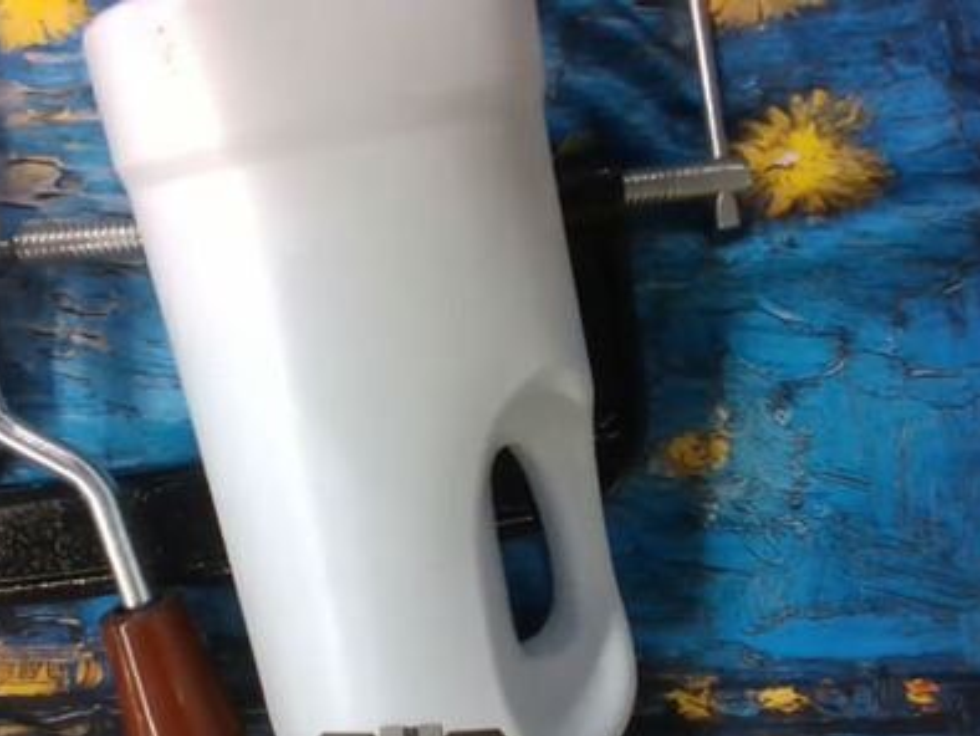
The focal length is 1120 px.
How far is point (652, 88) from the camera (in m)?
0.410
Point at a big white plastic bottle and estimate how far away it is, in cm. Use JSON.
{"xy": [329, 128], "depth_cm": 29.5}
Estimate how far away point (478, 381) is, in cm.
31.9
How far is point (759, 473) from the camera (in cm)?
42.2
